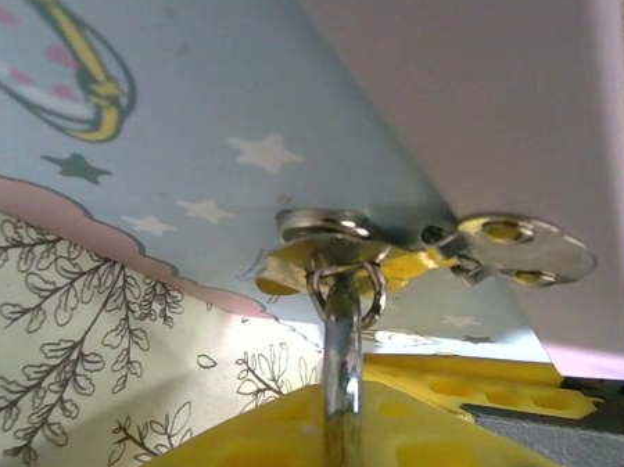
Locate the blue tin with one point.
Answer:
(164, 49)

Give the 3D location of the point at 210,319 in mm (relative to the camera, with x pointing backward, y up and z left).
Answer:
(-109, -17, 20)

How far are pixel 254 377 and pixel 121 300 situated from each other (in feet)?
0.134

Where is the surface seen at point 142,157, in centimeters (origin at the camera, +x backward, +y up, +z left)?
(-6.2, 0.9, 1.9)

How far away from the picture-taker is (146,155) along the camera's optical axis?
0.062 meters

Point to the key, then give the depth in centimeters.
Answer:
(341,360), 7.1 centimeters

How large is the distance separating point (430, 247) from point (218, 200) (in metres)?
0.028

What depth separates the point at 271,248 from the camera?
0.082 meters

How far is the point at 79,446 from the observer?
83 millimetres

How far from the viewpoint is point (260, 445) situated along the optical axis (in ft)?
0.239

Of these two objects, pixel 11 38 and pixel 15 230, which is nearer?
pixel 11 38

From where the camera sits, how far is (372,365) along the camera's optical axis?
0.140 metres

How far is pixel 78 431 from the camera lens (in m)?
0.083

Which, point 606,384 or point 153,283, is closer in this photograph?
point 153,283

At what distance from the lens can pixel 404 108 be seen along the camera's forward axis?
0.048 m

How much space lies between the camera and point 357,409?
70 mm

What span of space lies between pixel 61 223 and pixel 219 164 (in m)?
0.031

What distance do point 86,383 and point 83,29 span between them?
0.058 meters

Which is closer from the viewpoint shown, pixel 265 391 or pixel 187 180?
pixel 187 180
